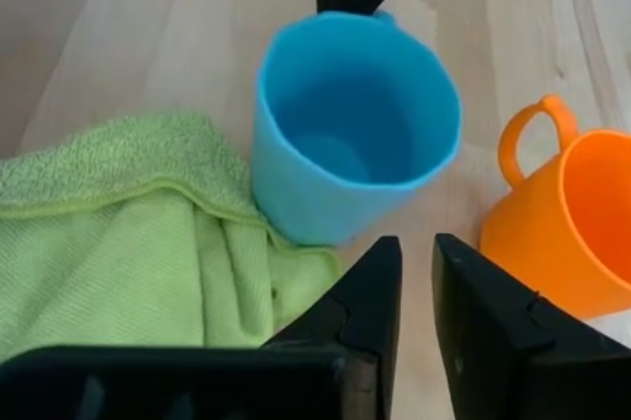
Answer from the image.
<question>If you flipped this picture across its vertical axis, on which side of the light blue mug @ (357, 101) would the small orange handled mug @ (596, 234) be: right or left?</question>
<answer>left</answer>
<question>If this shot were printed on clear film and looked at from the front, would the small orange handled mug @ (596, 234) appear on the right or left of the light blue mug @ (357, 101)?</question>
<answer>right</answer>
